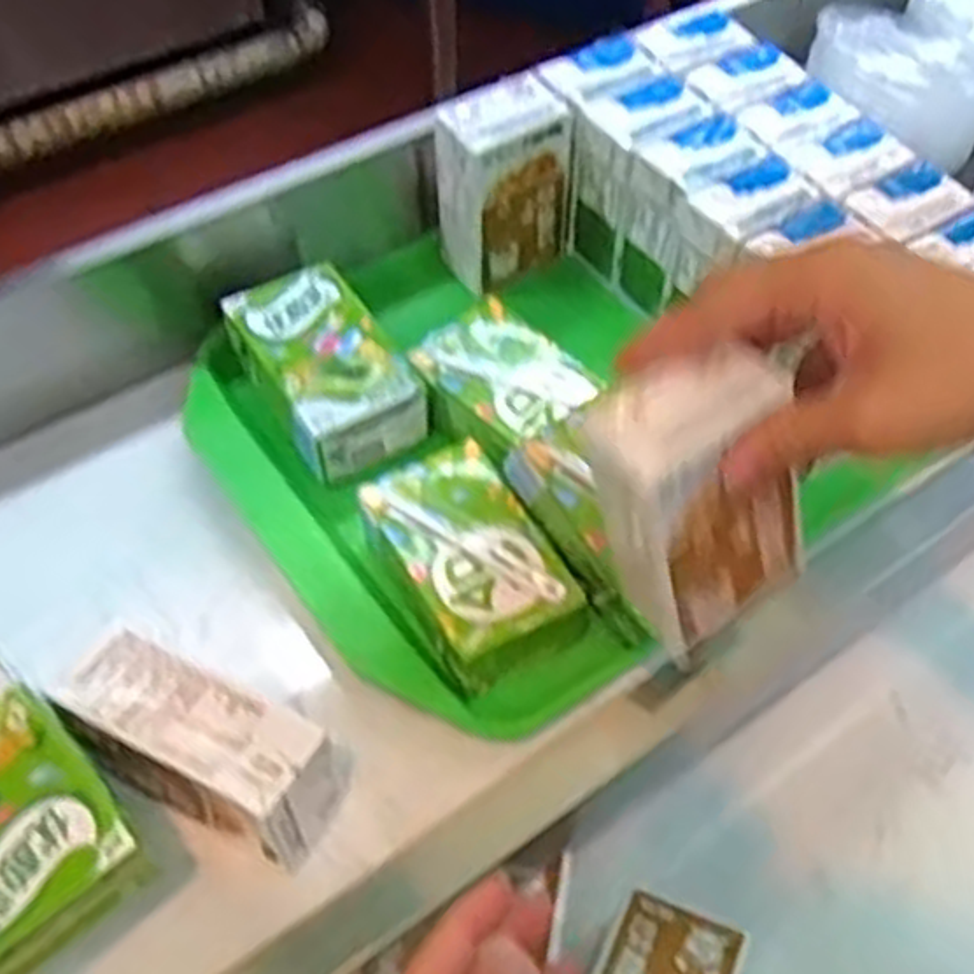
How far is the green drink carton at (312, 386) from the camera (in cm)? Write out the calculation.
Edge pixels: (272, 280), (387, 461)
Real span ≈ 11.4 cm
Span in pixels = √((387 − 272)² + (461 − 280)²) = 214 px
Focal length ≈ 1130 px
Depth = focal length × real span ÷ span in pixels = 1130 × 11.4 ÷ 214 = 60.2 cm
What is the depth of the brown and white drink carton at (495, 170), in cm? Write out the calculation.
Edge pixels: (502, 80), (511, 278)
Real span ≈ 11.3 cm
Span in pixels = √((511 − 502)² + (278 − 80)²) = 198 px
Depth = focal length × real span ÷ span in pixels = 1130 × 11.3 ÷ 198 = 64.5 cm
